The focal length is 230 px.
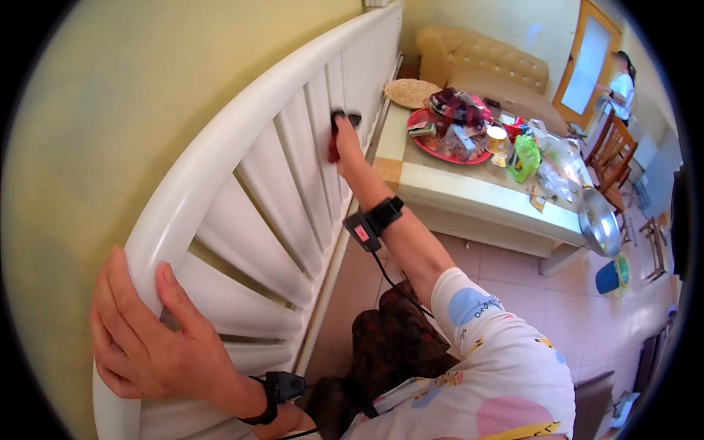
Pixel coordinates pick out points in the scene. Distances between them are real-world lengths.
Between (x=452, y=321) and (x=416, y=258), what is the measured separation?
11.1 centimetres

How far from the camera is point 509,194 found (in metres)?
0.62

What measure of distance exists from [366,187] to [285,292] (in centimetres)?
24.1

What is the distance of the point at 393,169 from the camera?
70.8 centimetres

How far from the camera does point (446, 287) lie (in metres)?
0.28

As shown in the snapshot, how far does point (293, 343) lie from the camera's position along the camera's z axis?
48.8 centimetres

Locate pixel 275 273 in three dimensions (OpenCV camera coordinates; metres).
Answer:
(-0.111, 0.082, 0.343)

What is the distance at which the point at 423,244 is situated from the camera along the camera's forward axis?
31.9 cm

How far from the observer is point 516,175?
63.3cm

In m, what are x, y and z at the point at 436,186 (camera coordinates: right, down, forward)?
(0.282, -0.109, 0.646)

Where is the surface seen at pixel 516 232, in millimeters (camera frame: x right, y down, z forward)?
(914, 52, 945)

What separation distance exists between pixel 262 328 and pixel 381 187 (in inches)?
12.02

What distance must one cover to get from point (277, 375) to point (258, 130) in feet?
0.86

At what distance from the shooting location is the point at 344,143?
1.201 feet

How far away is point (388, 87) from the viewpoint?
0.96 metres

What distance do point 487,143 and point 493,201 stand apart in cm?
25.2

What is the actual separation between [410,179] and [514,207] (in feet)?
1.23

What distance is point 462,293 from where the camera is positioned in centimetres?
25.0
